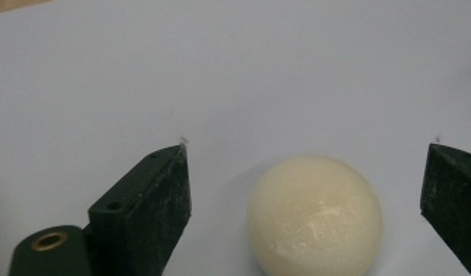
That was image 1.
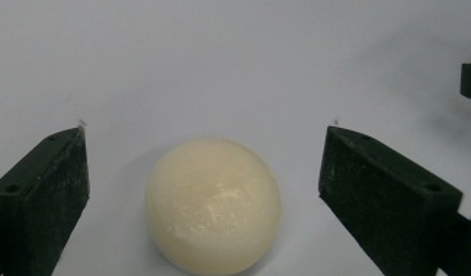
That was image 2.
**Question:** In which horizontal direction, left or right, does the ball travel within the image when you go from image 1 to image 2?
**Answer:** left

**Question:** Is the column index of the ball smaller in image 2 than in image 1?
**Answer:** yes

